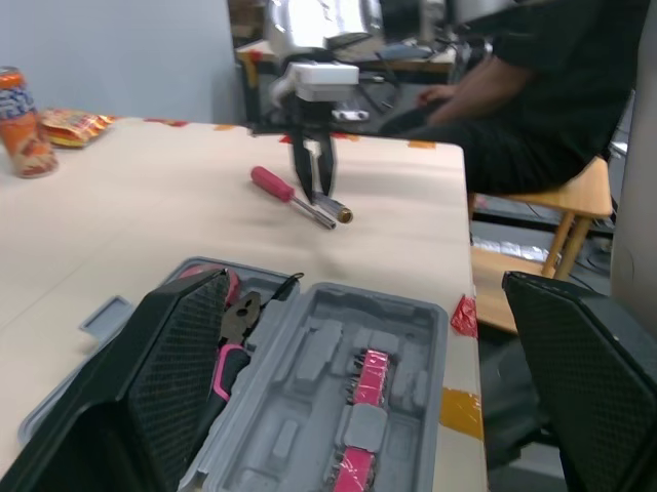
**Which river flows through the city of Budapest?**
The Danube

**Work out how far point [370, 18] is from the camera's viewpoint. In centimeters, please.**
Approximately 35.7 centimetres

**What depth would a depth sensor at the camera report for the seated person at pixel [534, 92] (centimeters)?**
Approximately 87.2 centimetres

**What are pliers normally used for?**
They are normally used for gripping, bending or cutting materials such as wire.

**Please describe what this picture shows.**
A robot gripper is positioned over a red-handled tool on a pale table, with an open grey tool case in the foreground and a person in dark clothing seated in the background.

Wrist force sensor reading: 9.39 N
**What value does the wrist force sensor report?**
9.39 N

